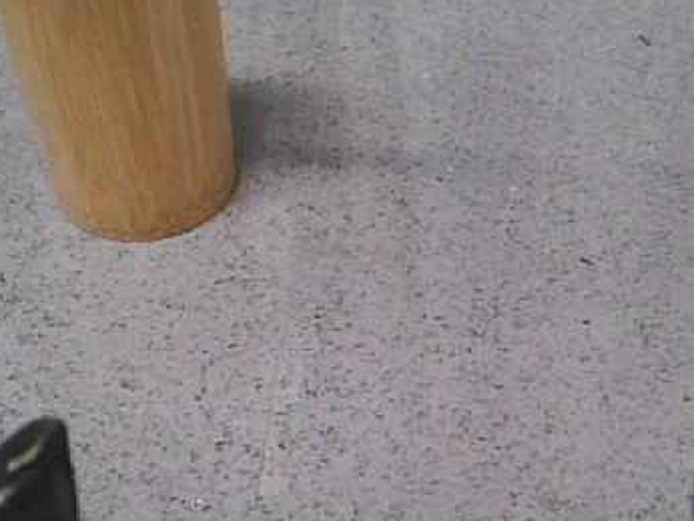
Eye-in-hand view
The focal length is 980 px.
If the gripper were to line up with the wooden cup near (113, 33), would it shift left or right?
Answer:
left
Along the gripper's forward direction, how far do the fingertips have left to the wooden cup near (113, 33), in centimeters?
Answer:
24.5 centimeters
